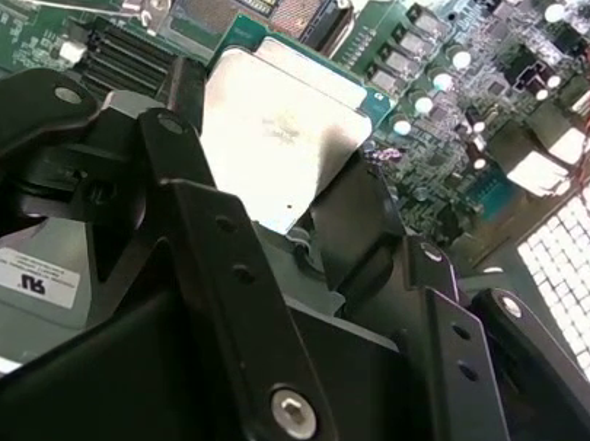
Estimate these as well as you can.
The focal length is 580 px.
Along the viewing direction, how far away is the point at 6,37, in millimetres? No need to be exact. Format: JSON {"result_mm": 243}
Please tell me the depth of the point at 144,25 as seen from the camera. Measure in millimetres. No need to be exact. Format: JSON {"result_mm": 242}
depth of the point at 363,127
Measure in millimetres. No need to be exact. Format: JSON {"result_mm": 145}
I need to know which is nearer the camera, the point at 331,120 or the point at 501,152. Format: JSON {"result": "point at 331,120"}
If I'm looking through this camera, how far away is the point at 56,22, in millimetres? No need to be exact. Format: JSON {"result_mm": 241}
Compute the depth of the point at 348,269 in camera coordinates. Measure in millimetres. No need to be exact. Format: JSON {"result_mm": 134}
